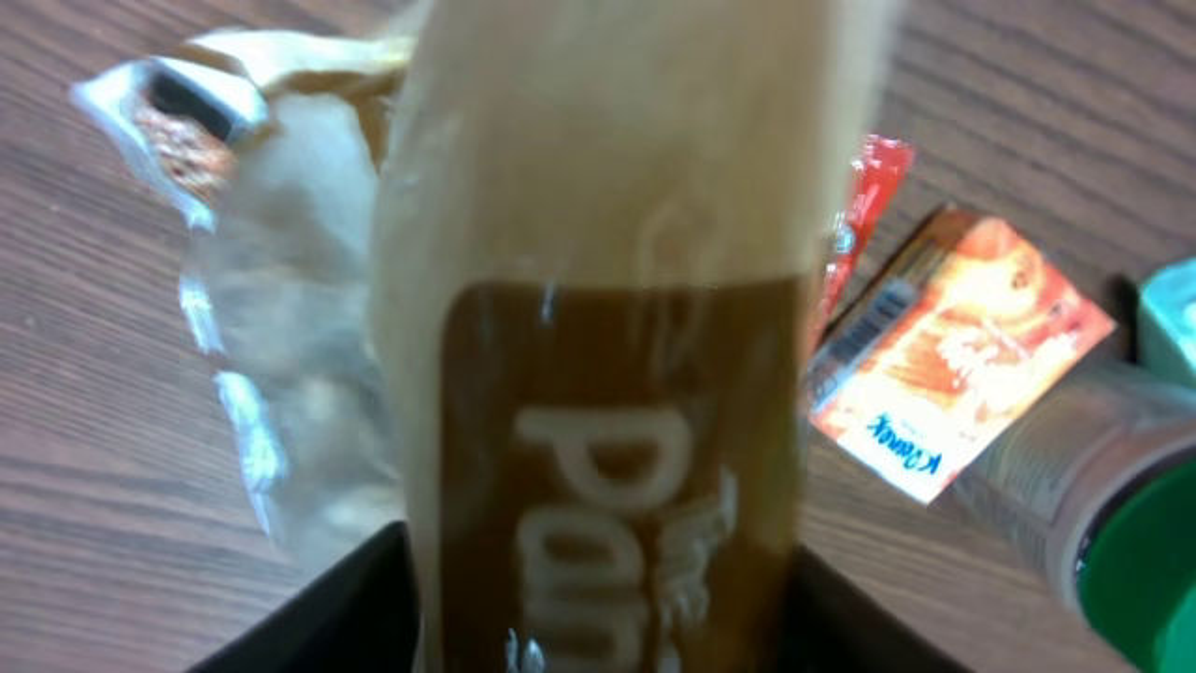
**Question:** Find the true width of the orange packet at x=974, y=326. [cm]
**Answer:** About 7.3 cm across.

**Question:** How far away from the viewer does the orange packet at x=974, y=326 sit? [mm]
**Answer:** 165 mm, roughly.

